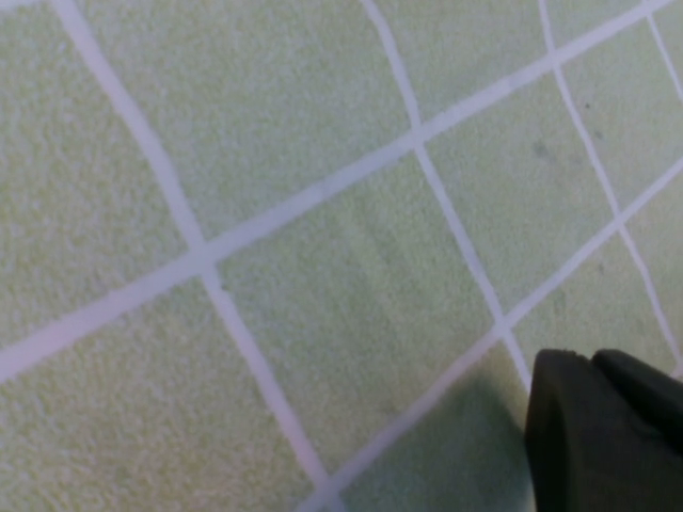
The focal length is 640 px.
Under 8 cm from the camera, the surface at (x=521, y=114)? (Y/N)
N

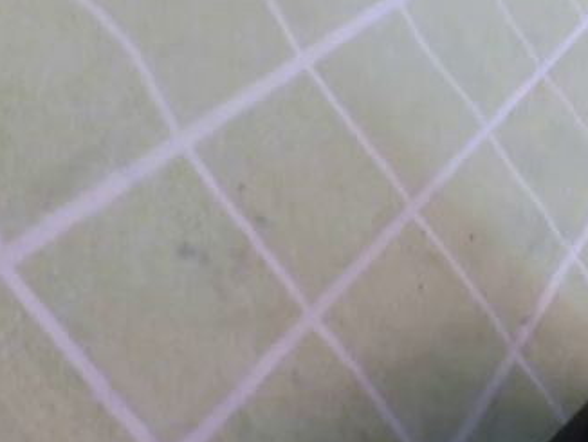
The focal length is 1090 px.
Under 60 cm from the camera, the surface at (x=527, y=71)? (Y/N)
Y

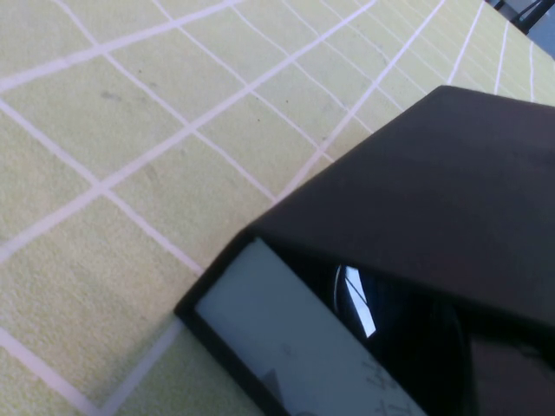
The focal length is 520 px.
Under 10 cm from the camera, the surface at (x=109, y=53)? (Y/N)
N

